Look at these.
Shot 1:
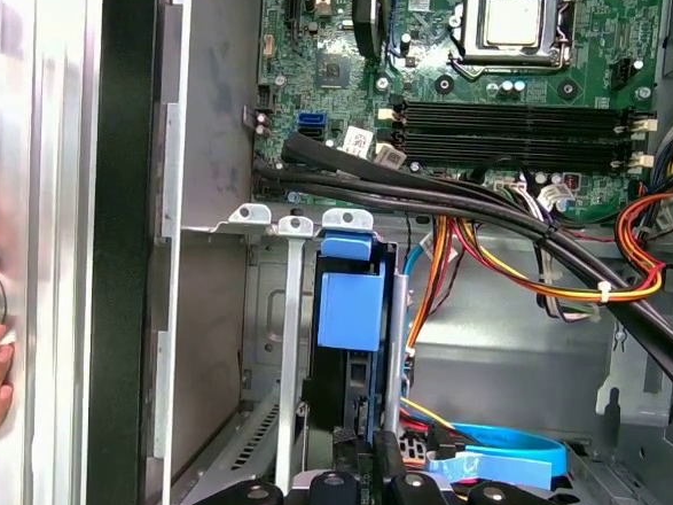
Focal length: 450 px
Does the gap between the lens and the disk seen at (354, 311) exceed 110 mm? yes
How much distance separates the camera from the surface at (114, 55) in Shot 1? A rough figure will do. 147 mm
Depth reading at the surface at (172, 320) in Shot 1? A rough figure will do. 154 mm
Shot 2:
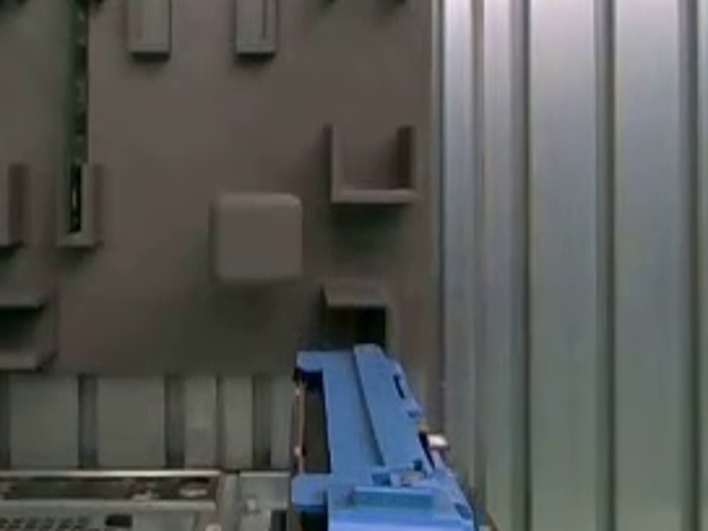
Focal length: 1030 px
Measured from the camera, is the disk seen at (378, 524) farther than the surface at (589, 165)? no
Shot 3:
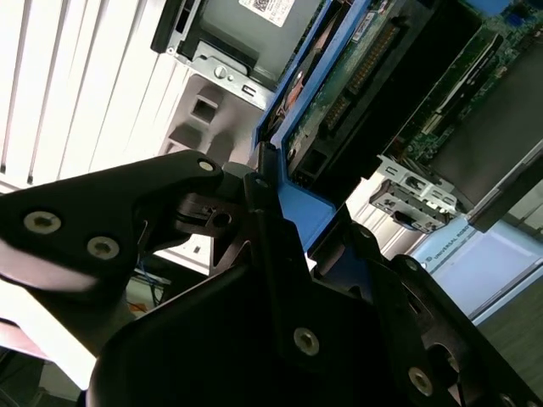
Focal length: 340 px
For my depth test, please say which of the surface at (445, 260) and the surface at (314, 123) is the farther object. the surface at (445, 260)
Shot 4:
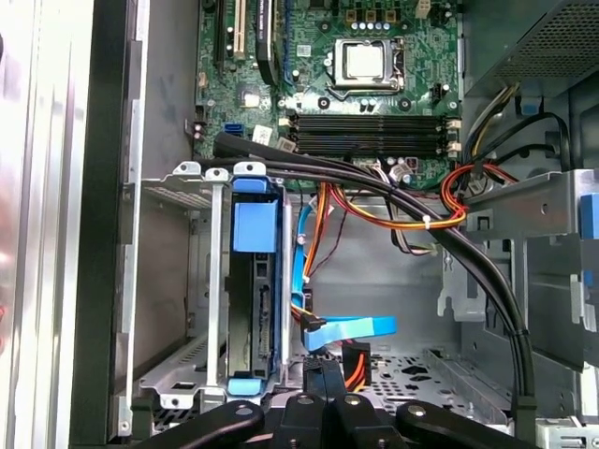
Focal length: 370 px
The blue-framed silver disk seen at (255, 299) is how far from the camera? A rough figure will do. 200 mm
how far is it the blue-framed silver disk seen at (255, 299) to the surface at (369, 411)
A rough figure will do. 106 mm
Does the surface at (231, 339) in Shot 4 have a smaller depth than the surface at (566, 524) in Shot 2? yes
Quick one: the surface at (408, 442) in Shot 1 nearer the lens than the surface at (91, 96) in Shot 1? yes
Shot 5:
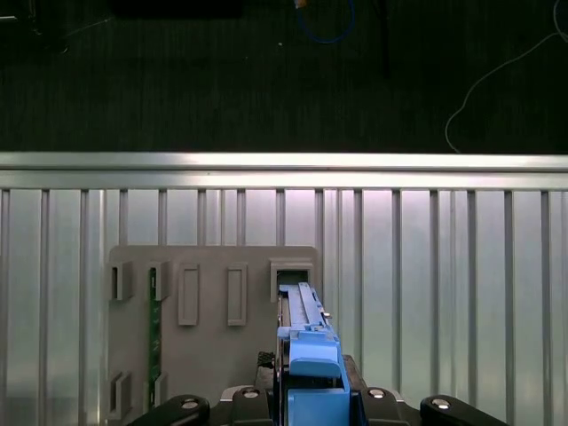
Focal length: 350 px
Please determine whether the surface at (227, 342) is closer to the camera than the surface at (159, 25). yes
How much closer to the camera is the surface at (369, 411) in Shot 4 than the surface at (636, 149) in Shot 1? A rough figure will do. 158 mm
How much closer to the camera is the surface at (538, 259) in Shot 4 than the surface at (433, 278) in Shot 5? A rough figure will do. 131 mm
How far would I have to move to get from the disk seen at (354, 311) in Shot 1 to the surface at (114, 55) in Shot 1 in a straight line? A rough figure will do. 115 mm
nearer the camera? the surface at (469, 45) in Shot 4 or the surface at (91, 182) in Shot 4 the surface at (91, 182) in Shot 4
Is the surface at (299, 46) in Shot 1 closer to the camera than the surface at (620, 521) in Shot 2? yes
